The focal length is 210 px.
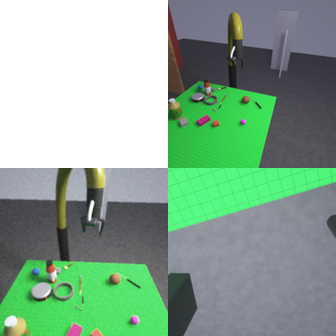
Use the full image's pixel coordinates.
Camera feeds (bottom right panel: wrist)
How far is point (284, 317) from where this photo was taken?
154.2 centimetres

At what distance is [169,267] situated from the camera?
1423 millimetres

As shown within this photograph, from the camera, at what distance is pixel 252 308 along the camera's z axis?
152.7 cm

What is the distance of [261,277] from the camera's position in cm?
139.8

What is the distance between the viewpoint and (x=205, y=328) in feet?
5.44

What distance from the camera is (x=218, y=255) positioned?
135.2cm

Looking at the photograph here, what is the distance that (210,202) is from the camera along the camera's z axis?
285 mm

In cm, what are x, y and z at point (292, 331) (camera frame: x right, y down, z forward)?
(31.7, 63.1, 160.4)

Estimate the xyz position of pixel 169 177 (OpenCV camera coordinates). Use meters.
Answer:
(-0.101, -0.090, 0.276)

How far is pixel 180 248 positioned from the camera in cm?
135.3

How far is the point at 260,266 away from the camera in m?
1.36

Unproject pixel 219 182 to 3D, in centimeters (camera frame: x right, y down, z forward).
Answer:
(-3.9, -8.6, 27.2)
